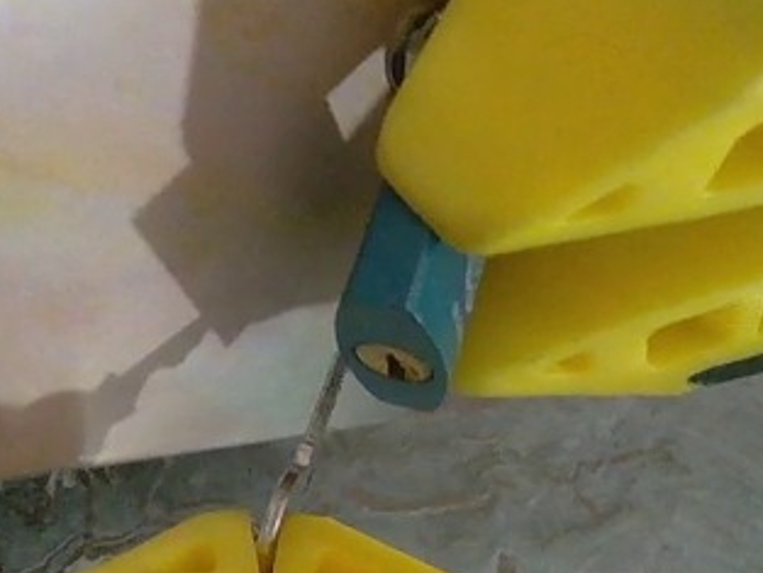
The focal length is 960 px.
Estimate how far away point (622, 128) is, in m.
0.08
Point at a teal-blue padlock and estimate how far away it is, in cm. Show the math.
Position in the image: (408, 320)
Edge pixels: (348, 286), (466, 317)
Size in the image = sqrt((466 - 348)**2 + (317 - 286)**2) = 122 px
Real size ~ 1.2 cm
Distance from the camera = focal length * real size / size in the image = 960 * 1.2 / 122 = 9.4 cm
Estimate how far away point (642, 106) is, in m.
0.08
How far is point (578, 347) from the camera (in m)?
0.10
